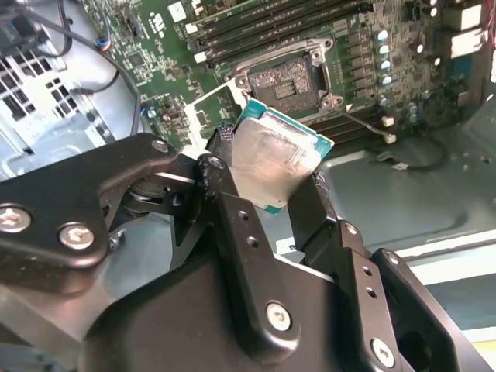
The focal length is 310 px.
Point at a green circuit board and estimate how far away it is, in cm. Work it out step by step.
Location: (176, 61)
Edge pixels: (130, 73), (471, 73)
Apparent span = 471 - 130 = 341 px
Real span ~ 31.3 cm
Distance = focal length * real span / apparent span = 310 * 31.3 / 341 = 28.5 cm
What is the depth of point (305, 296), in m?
0.080
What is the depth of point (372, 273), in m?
0.093
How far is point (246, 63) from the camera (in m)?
0.281
